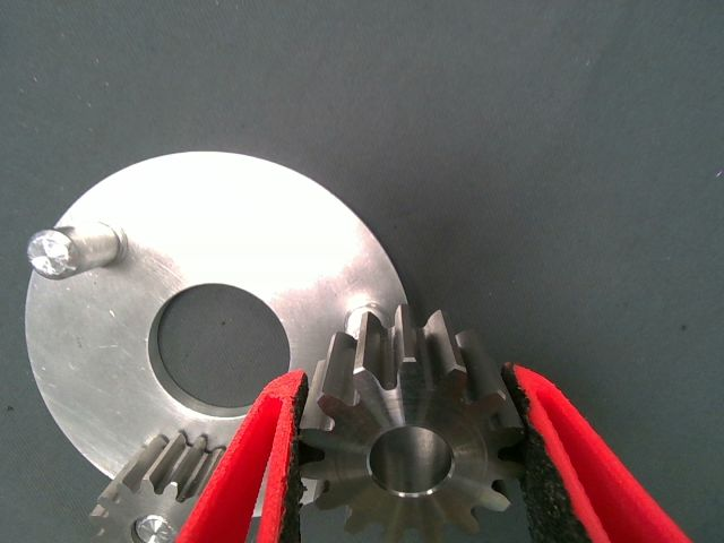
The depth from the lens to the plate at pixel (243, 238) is 14.1 centimetres.
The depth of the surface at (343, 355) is 9.0 centimetres.
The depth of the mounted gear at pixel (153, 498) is 13.4 centimetres.
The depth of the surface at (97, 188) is 13.8 centimetres.
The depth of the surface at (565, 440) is 7.4 centimetres.
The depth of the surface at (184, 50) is 13.6 centimetres.
